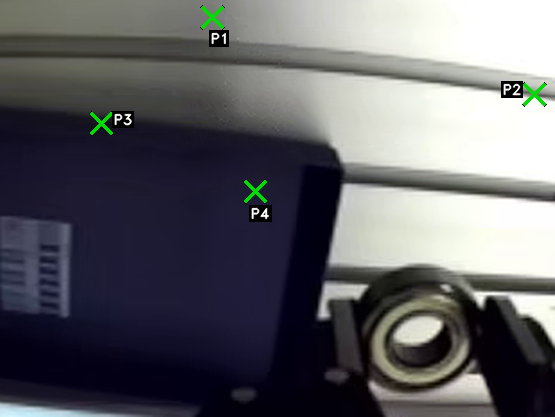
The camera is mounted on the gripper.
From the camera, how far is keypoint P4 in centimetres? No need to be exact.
From the lens, keypoint P4 is about 31 cm away.
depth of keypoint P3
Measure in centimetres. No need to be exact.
The depth of keypoint P3 is 29 cm.
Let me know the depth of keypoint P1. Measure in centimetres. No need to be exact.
Keypoint P1 appears at a camera distance of 28 cm.
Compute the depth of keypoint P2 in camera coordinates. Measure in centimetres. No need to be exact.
The z-distance from the camera to keypoint P2 is 30 cm.
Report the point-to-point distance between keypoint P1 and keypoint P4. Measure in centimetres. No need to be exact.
Taking depth into account, keypoint P1 and keypoint P4 are 8 cm apart.
